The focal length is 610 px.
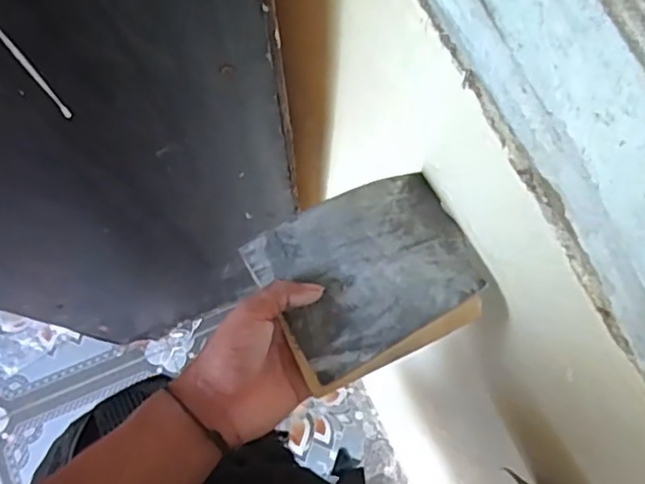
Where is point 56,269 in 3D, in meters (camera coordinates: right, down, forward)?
(-0.340, 0.036, 0.778)

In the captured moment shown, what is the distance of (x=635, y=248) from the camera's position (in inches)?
9.98

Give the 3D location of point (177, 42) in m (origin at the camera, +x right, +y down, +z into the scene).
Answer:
(-0.105, -0.145, 0.440)

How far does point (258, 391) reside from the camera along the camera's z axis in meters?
0.39

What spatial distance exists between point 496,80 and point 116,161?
37.3 centimetres

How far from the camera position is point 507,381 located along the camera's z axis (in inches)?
19.21

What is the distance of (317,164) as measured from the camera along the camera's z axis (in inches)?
33.49

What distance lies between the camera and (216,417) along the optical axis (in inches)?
14.43

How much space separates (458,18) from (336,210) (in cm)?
15.0

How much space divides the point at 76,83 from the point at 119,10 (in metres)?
0.08

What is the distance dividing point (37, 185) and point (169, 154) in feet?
0.40

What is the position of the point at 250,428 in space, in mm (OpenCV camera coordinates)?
(-45, 117, 381)

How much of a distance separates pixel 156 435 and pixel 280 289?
0.12m

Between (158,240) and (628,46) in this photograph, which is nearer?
(628,46)

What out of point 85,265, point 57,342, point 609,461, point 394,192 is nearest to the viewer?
point 609,461

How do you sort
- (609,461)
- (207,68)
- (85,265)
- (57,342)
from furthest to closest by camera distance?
1. (57,342)
2. (85,265)
3. (207,68)
4. (609,461)

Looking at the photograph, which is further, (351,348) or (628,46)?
(351,348)

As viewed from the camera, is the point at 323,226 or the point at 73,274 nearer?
the point at 323,226

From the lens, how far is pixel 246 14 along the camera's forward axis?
1.447 feet

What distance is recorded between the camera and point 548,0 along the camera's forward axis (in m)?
0.25

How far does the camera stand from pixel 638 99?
0.22 meters

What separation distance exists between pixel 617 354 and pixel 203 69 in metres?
0.36

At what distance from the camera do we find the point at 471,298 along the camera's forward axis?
409 millimetres
